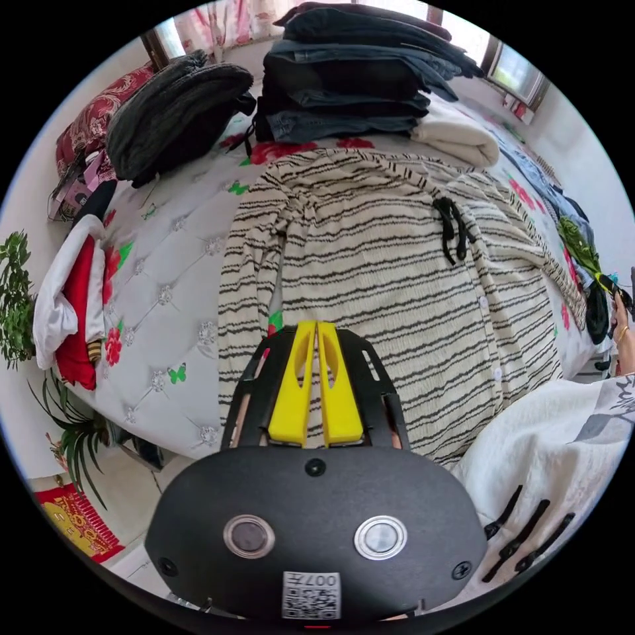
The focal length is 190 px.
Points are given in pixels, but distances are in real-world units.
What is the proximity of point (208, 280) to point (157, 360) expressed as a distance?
0.530 ft

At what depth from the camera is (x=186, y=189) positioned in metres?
0.297

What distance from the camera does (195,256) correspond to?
262 millimetres

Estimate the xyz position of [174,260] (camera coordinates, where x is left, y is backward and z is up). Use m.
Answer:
(0.260, -0.264, 0.111)

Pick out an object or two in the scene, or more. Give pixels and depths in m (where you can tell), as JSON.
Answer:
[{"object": "bed", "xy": [178, 264], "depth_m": 0.262}, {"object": "grey furry garment", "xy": [175, 112]}, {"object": "folded cream garment", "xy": [456, 136]}, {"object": "black bow", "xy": [447, 211], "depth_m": 0.237}, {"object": "black white striped long sleeve", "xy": [390, 278], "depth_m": 0.234}]

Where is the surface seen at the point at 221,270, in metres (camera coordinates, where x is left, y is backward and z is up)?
(0.148, -0.255, 0.079)

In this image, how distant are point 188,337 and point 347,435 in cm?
27.5

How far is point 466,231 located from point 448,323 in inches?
6.78

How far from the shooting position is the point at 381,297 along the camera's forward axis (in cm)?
23.0

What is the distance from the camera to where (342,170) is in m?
0.261

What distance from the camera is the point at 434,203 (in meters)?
0.245

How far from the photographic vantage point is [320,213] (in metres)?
0.256

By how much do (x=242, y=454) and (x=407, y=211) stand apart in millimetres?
325

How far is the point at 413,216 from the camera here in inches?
9.29

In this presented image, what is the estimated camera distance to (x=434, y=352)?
22.0cm

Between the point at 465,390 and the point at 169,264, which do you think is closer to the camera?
the point at 465,390
